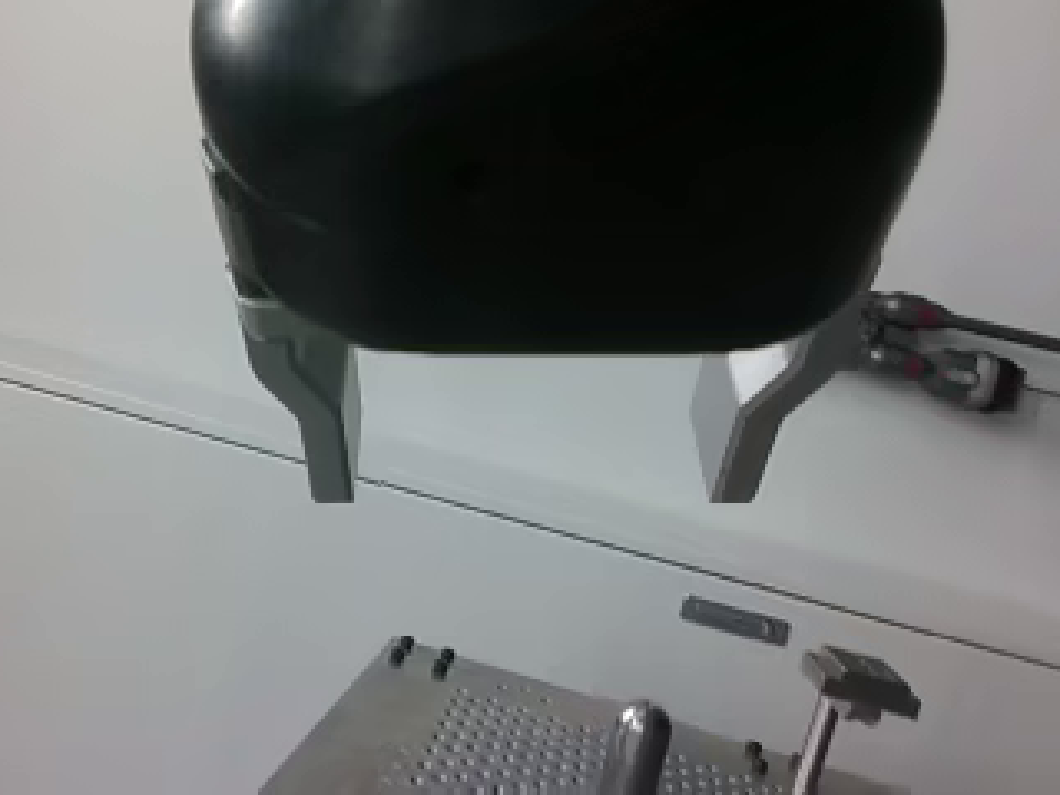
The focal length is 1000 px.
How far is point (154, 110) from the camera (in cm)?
149.2
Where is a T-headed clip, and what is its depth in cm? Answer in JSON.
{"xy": [859, 687], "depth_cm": 46.4}
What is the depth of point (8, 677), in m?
1.276
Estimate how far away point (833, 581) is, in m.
1.181
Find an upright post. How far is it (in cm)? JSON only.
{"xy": [640, 746], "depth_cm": 20.7}
